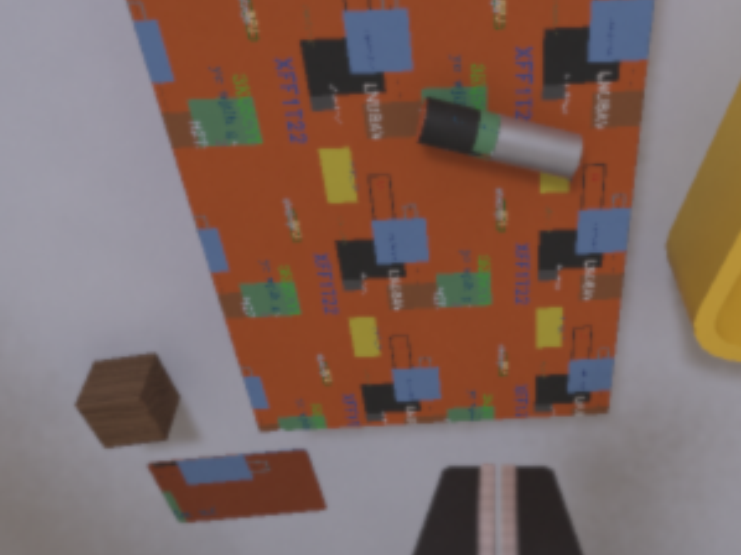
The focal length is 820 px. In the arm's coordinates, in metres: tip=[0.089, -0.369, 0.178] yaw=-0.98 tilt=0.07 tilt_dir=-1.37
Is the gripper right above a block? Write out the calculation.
Block: pixel (130, 400)
Where the gripper would land: (465, 72)
Offset right in the image ≈ -0.152 m
Offset up in the image ≈ -0.153 m
Image right, in the arm's axes = (cos(yaw), sin(yaw)) = (cos(-0.98), sin(-0.98)) = (0.557, -0.830)
Image up, in the arm's axes = (-sin(yaw), cos(yaw)) = (0.830, 0.557)
Move = offset right · image right + offset up · image up = -0.152 · (0.557, -0.830) + (-0.153) · (0.830, 0.557) = (-0.212, 0.041) m
Goal = tip + move = (0.089, -0.369) + (-0.212, 0.041) = (-0.123, -0.328) m
Distance to move = √((-0.212)² + 0.041²) = 0.216 m
Lined up (within 0.02 m)? 0.216 ≥ 0.02, so no
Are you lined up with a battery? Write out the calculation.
Battery: pixel (499, 137)
Where the gripper would land: (465, 72)
Offset right in the image ≈ 0.009 m
Offset up in the image ≈ -0.015 m
Image right, in the arm's axes = (cos(yaw), sin(yaw)) = (cos(-0.98), sin(-0.98)) = (0.557, -0.830)
Image up, in the arm's axes = (-sin(yaw), cos(yaw)) = (0.830, 0.557)
Move = offset right · image right + offset up · image up = 0.009 · (0.557, -0.830) + (-0.015) · (0.830, 0.557) = (-0.007, -0.016) m
Goal = tip + move = (0.089, -0.369) + (-0.007, -0.016) = (0.082, -0.385) m
Distance to move = √((-0.007)² + (-0.016)²) = 0.017 m
Lined up (within 0.02 m)? 0.017 < 0.02, so yes
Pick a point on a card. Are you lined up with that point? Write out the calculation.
Card: pixel (239, 486)
Where the gripper would land: (465, 72)
Offset right in the image ≈ -0.131 m
Offset up in the image ≈ -0.254 m
Image right, in the arm's axes = (cos(yaw), sin(yaw)) = (cos(-0.98), sin(-0.98)) = (0.557, -0.830)
Image up, in the arm's axes = (-sin(yaw), cos(yaw)) = (0.830, 0.557)
Move = offset right · image right + offset up · image up = -0.131 · (0.557, -0.830) + (-0.254) · (0.830, 0.557) = (-0.284, -0.033) m
Goal = tip + move = (0.089, -0.369) + (-0.284, -0.033) = (-0.195, -0.402) m
Distance to move = √((-0.284)² + (-0.033)²) = 0.286 m
Lined up (within 0.02 m)? 0.286 ≥ 0.02, so no
